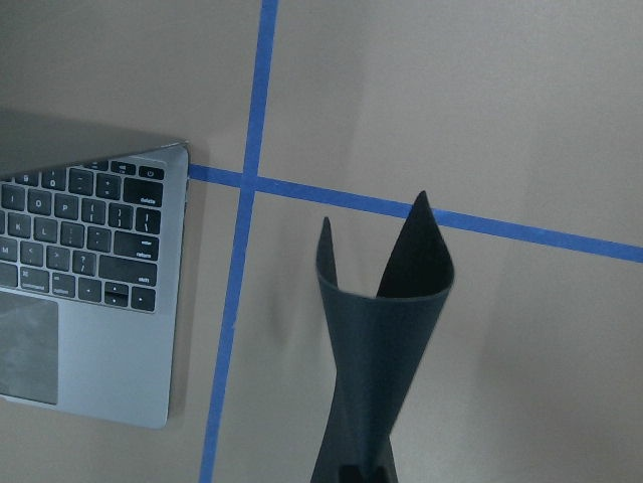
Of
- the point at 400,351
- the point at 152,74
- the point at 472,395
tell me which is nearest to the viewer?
the point at 400,351

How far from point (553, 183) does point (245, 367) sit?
0.24 m

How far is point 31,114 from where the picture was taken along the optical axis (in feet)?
1.01

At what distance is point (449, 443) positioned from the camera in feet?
1.11

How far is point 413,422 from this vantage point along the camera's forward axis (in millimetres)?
337

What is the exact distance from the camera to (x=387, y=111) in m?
0.29

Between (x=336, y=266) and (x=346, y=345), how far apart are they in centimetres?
19.5

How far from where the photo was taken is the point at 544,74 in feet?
0.91

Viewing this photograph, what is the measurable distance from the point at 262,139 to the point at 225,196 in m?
0.05

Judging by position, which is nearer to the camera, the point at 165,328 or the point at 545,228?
the point at 545,228

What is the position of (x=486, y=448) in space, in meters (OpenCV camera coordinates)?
(0.120, 0.152, 0.337)

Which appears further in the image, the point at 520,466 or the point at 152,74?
the point at 520,466

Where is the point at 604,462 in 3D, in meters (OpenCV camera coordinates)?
(0.204, 0.160, 0.332)

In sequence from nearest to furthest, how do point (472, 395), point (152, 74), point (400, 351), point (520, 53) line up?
point (400, 351) < point (520, 53) < point (152, 74) < point (472, 395)

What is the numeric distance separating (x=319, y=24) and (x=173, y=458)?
0.33 metres

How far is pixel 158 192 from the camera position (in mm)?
305

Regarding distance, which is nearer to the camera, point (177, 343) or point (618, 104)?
point (618, 104)

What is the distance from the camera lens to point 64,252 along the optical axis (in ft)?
1.05

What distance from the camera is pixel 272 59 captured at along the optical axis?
0.29 metres

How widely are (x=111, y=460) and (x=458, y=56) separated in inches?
15.26

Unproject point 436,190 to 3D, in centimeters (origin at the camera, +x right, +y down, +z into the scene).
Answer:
(7.4, -3.2, 29.8)

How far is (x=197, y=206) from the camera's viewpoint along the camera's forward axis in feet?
1.03

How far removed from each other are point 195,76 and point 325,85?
8.3 cm
